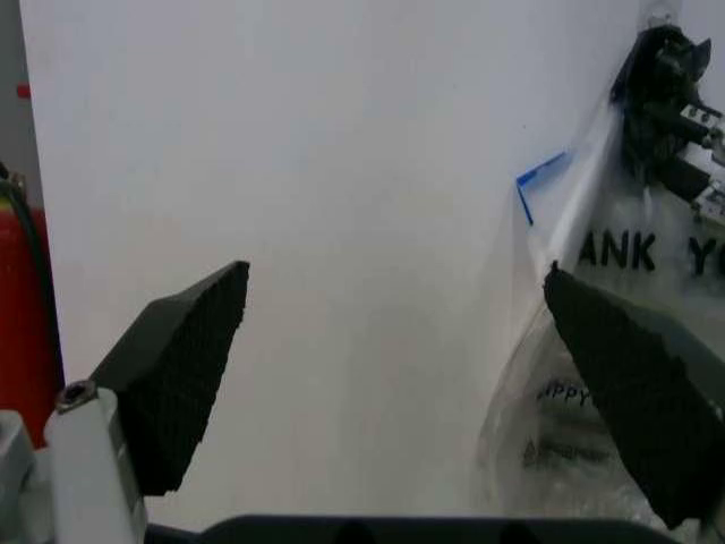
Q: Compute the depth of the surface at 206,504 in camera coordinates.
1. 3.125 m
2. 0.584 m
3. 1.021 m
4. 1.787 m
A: 2. 0.584 m
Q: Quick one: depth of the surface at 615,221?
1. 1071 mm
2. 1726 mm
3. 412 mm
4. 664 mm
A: 3. 412 mm
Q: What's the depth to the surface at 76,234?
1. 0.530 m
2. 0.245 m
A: 1. 0.530 m
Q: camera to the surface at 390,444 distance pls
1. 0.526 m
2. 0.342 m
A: 1. 0.526 m
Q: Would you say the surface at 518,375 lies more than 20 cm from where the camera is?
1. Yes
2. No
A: 1. Yes
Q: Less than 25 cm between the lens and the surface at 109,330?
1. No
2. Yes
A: 1. No
